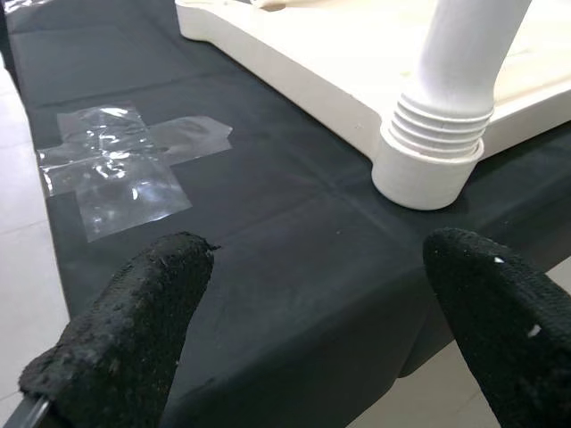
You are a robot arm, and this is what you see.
Question: Compute the depth of the surface at (145, 219) in camera coordinates. Use centimeters. A rough figure will do. Don't use digits.
Answer: Twenty-one centimetres.

Question: does the surface at (354, 345) sit further than 30 centimetres away from the lens
Answer: No.

Question: Compare the depth of the surface at (544, 175) and the surface at (425, 50); which is closer to the camera?
Answer: The surface at (425, 50).

Question: From this vantage point, how far off is the surface at (376, 242)? Use centimeters. A rough figure will do. Don't use digits.
Answer: Twenty-one centimetres.

Question: Which is farther from the spot the photo was taken from, the surface at (82, 255) or the surface at (135, 307)?
Answer: The surface at (82, 255).

Question: distance the surface at (544, 175) and the surface at (135, 307)
Use centimeters. A rough figure will do. Don't use digits.
Answer: Twenty-nine centimetres.

Question: Judging from the image, how far is the surface at (82, 255) from the surface at (354, 345)? Use centimeters. A rough figure will do. Don't use digits.
Answer: Fifteen centimetres.

